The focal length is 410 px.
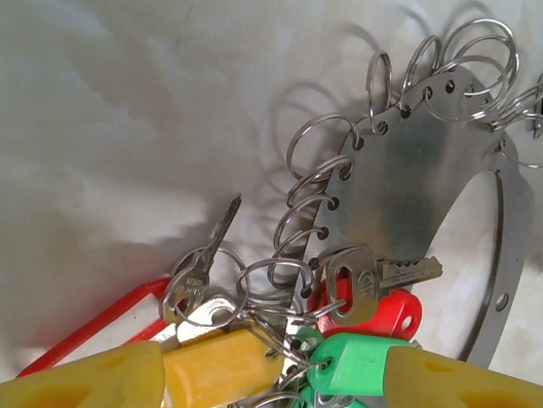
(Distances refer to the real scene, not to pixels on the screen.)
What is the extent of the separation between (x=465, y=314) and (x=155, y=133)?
0.151m

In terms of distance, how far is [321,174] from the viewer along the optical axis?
0.398ft

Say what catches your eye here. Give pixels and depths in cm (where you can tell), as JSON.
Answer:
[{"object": "tagged keys", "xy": [355, 288], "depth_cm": 12.8}, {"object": "bench", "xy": [105, 101], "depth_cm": 9.5}, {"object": "steel keyring", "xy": [412, 172]}]

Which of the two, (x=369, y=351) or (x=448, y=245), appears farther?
(x=448, y=245)

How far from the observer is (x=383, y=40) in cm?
12.1

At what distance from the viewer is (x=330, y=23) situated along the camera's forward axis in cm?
11.3

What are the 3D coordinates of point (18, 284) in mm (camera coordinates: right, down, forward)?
(-62, 20, 98)

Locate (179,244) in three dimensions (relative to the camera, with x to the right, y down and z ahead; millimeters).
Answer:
(-26, 11, 112)

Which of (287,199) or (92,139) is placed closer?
(92,139)

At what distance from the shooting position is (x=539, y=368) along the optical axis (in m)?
0.215

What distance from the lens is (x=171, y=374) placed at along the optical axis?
11.5cm

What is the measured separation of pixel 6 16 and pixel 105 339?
81mm

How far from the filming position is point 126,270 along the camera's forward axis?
0.108 metres

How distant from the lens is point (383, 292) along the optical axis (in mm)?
135

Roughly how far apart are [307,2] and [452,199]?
3.47 inches

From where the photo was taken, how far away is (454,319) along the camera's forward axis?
17.2 centimetres

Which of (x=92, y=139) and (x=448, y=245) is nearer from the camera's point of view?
(x=92, y=139)

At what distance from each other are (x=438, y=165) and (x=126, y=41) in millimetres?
107
